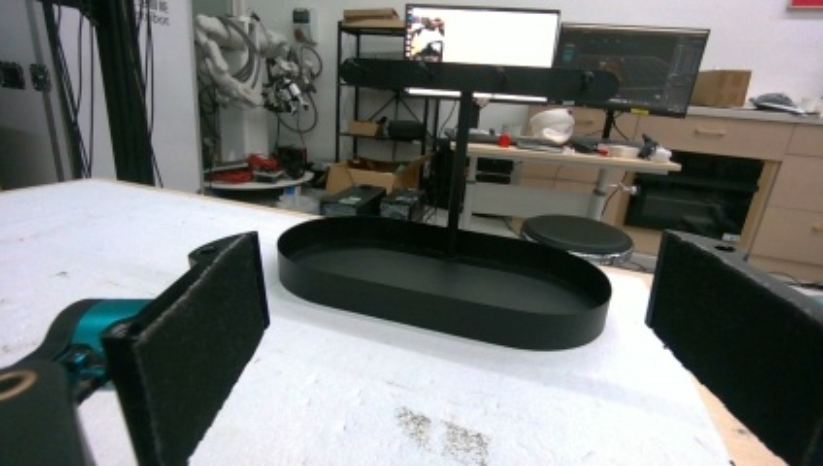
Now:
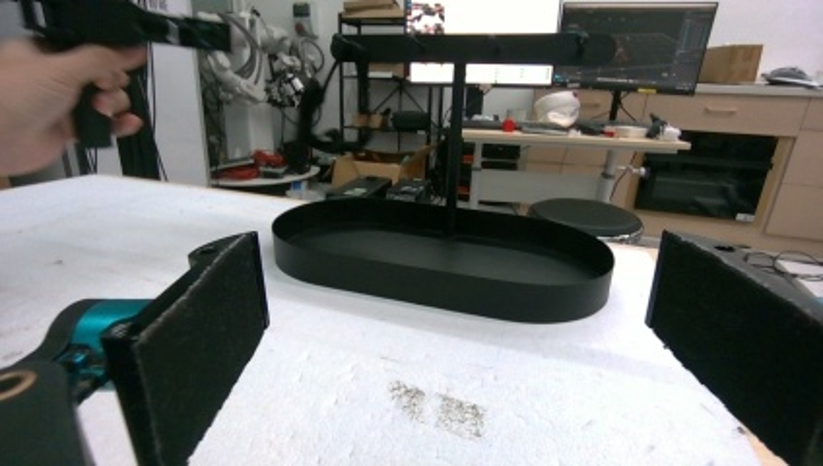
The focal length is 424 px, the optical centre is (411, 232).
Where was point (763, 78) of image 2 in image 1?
[751, 103]
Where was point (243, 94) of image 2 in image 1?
[240, 97]
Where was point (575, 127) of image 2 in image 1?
[569, 144]
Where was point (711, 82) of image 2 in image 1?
[701, 105]
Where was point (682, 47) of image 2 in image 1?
[674, 71]
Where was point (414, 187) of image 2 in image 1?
[408, 197]
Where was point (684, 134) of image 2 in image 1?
[674, 156]
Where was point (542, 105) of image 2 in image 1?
[537, 122]
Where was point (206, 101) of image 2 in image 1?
[202, 103]
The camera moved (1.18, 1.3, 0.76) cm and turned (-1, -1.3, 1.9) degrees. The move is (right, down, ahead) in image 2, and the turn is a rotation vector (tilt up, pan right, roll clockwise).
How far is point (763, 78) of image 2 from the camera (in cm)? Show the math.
Match in image 1: (751, 103)
Lens distortion: small
Corrected for the turn = (751, 103) rotated by (1, 1.3, -1.9) degrees = (764, 81)
Disparity in y = 81 - 78 = 3 px, too small to triangulate
Estimated depth ≈ 219.1 cm
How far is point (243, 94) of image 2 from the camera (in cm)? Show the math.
Match in image 1: (240, 97)
Lens distortion: small
Corrected for the turn = (240, 97) rotated by (1, 1.3, -1.9) degrees = (246, 96)
Disparity in x = 246 - 243 = 3 px, too small to triangulate
Estimated depth ≈ 270.6 cm
